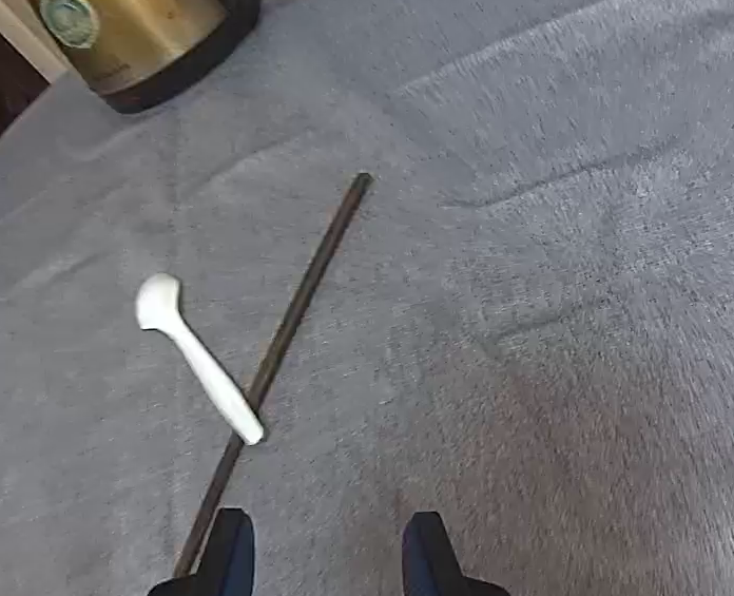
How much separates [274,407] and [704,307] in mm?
177

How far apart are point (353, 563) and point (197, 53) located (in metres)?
0.386

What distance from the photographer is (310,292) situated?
294 millimetres

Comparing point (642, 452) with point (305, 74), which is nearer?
point (642, 452)

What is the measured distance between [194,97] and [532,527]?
1.258 ft

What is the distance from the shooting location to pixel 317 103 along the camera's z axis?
378 millimetres

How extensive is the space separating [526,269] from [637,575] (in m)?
0.126

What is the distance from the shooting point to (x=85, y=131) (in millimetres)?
516

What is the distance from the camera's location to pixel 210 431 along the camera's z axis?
275 mm

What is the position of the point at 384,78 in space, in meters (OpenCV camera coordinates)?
(0.011, -0.129, 0.366)

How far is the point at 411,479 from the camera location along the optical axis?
22.6cm

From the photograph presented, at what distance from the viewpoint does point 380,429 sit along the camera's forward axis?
0.242m

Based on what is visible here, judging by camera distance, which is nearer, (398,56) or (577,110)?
(577,110)

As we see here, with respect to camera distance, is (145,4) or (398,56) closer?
(398,56)

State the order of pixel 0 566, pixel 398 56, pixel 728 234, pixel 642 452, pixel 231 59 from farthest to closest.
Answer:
pixel 231 59
pixel 398 56
pixel 0 566
pixel 728 234
pixel 642 452

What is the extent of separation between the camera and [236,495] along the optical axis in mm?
252

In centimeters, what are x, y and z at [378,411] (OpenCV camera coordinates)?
(0.4, 4.4, 24.7)

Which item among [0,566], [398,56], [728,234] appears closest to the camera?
[728,234]

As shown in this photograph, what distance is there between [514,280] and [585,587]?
122 mm

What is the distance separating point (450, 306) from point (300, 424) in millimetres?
77

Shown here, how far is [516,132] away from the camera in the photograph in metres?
0.301

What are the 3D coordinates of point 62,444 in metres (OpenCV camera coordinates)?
(-0.162, 0.076, 0.312)

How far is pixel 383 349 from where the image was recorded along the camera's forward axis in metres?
0.262
